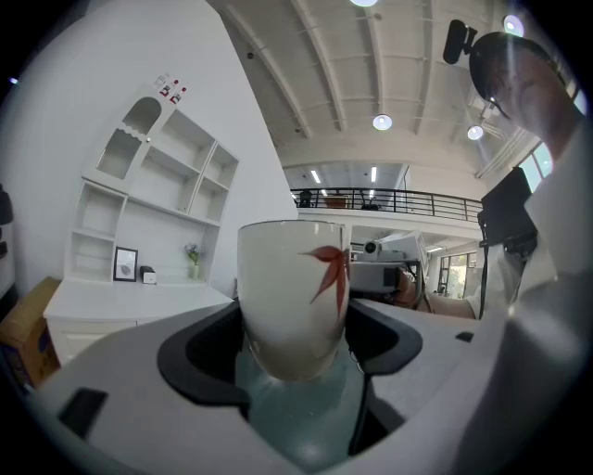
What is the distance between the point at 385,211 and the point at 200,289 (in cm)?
490.3

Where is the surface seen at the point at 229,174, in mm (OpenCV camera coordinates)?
(-613, -556, 1177)

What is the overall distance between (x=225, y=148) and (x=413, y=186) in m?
6.035

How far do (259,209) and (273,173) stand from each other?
67.8 centimetres

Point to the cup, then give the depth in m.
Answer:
[294,298], 0.059 m

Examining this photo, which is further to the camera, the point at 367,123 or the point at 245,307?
the point at 367,123

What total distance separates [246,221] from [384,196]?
463.7cm

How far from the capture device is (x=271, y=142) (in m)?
1.988

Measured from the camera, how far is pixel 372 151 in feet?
14.730

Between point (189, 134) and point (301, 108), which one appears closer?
point (189, 134)

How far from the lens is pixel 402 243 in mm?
162

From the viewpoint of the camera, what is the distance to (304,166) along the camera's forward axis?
552.1 centimetres

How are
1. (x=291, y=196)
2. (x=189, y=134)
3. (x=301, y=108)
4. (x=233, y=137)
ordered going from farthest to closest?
(x=301, y=108)
(x=291, y=196)
(x=233, y=137)
(x=189, y=134)

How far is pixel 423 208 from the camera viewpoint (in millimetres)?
3772

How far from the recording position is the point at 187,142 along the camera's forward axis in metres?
0.887

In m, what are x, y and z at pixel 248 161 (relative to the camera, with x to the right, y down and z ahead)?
(-0.600, -0.941, 1.645)

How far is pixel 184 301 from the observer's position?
0.710 metres

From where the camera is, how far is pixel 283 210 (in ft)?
8.350
